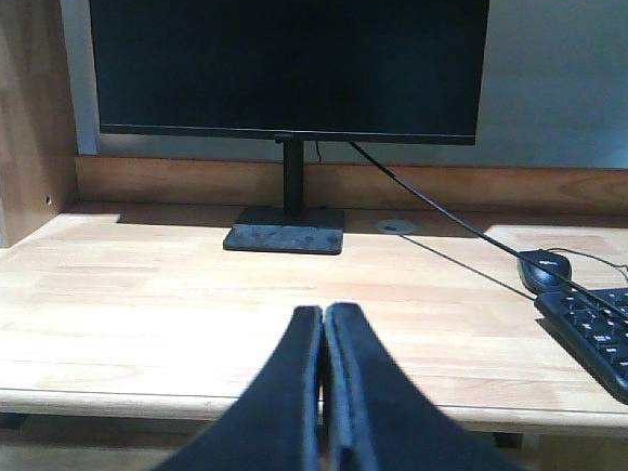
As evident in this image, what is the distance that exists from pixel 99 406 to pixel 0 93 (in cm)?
47.6

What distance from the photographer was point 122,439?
516mm

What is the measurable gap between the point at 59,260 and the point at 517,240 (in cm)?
65.9

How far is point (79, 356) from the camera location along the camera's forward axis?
53.4cm

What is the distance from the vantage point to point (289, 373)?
87 mm

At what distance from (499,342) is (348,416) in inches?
20.78

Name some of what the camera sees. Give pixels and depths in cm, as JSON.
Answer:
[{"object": "black mouse", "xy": [547, 262], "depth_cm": 66.8}, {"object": "monitor", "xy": [287, 54], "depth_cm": 72.5}, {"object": "keyboard", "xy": [619, 341], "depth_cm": 51.5}]

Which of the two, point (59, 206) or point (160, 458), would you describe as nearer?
point (160, 458)

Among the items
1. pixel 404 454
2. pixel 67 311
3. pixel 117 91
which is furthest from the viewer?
pixel 117 91

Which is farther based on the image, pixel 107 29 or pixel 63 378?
pixel 107 29

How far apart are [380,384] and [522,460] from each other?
486mm

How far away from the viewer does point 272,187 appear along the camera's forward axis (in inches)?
36.90

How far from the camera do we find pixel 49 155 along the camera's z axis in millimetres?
860

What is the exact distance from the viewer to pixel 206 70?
74.0 cm

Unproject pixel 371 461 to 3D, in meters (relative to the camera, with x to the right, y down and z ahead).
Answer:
(0.007, 0.026, 0.063)

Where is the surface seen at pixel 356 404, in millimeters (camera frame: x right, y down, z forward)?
(6, 24, 78)

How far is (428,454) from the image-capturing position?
6.5 cm

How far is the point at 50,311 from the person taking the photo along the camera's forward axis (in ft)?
2.016
